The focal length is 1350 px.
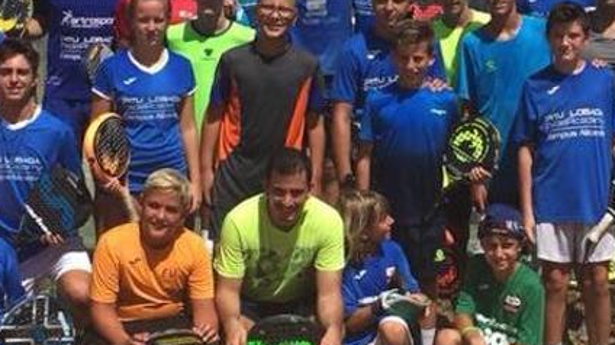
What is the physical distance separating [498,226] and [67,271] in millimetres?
1976

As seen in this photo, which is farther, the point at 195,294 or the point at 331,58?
the point at 331,58

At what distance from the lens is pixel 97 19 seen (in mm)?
6981

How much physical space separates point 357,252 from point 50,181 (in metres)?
1.39

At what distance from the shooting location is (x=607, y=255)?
5848mm

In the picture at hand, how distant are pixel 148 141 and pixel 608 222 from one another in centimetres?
208

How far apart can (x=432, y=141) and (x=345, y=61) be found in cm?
59

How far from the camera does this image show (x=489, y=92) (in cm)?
617

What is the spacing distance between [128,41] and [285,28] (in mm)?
913

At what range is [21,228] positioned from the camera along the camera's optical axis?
607 centimetres

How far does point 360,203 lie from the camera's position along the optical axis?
18.8ft

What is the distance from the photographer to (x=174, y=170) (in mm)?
6048

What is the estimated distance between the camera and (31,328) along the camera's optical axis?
5.37m

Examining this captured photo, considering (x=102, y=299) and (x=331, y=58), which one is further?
(x=331, y=58)

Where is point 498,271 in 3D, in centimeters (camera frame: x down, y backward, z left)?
(40, -544, -77)

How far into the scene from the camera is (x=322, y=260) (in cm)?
557

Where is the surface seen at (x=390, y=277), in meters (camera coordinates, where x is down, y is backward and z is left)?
(0.45, -5.78, -0.36)

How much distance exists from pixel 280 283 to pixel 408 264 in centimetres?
69

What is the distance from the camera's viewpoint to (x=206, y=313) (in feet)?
18.1

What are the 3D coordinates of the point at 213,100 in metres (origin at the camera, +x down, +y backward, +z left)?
(-0.33, -6.17, 0.42)
